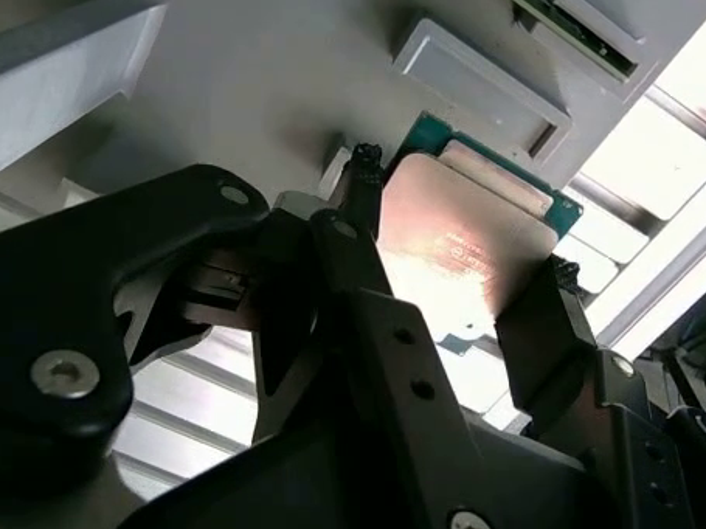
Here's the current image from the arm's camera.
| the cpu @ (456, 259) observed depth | 144 mm |
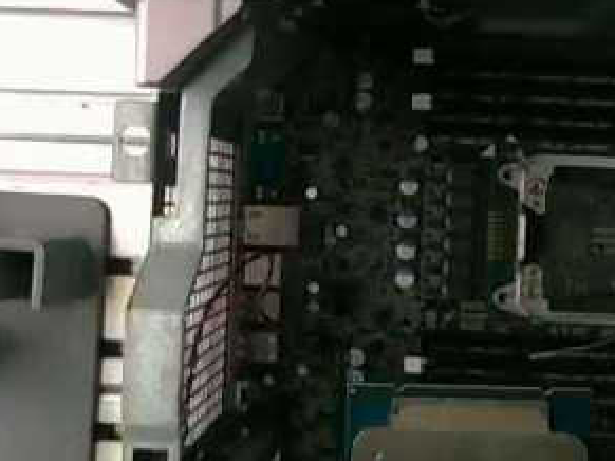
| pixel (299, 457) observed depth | 389 mm |
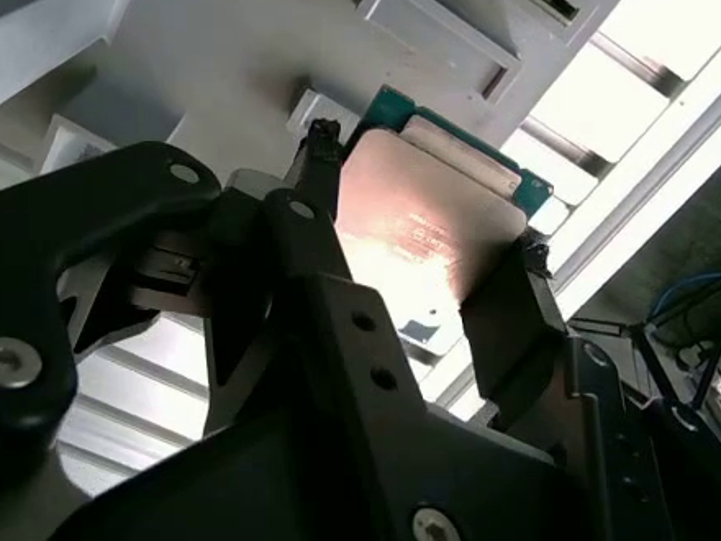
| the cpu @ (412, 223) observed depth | 143 mm |
